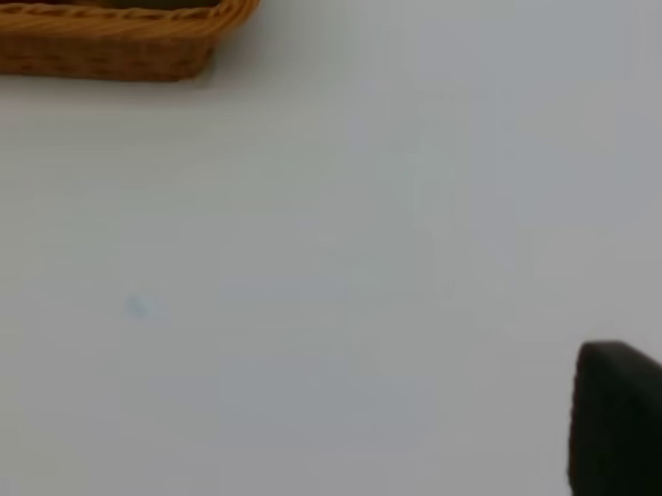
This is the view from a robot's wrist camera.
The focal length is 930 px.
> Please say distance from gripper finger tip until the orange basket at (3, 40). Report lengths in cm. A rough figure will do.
~43 centimeters
